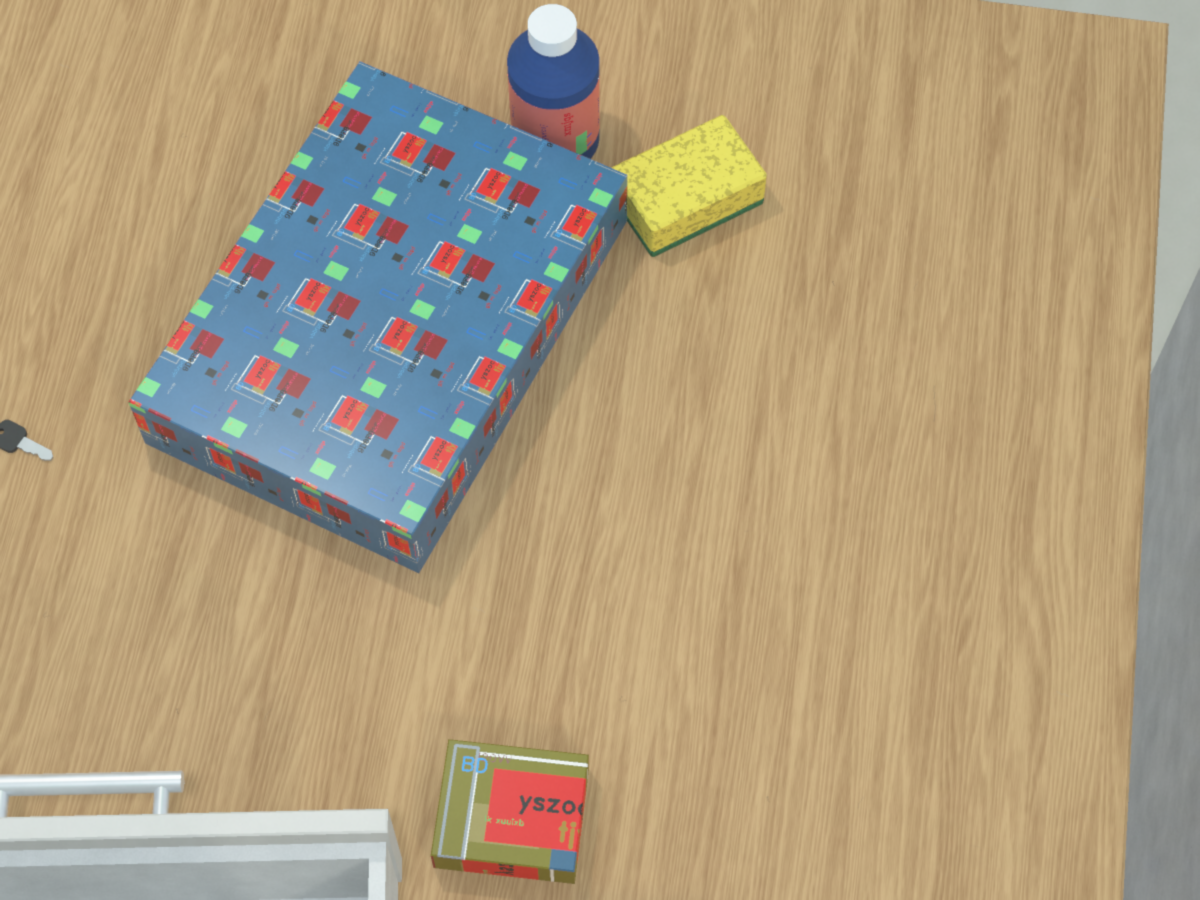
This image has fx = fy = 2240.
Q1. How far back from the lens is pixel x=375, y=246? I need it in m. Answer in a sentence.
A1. The distance between the camera and pixel x=375, y=246 comes out to 1.39 m.

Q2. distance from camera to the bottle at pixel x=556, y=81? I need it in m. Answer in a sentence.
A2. The bottle at pixel x=556, y=81 is at a depth of 1.40 m.

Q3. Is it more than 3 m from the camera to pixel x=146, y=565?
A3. No

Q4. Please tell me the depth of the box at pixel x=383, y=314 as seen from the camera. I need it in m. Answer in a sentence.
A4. The box at pixel x=383, y=314 lies at roughly 1.36 m from the camera.

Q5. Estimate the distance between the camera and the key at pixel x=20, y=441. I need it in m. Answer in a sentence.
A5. Seen from the camera, the key at pixel x=20, y=441 lies at a depth of 1.39 m.

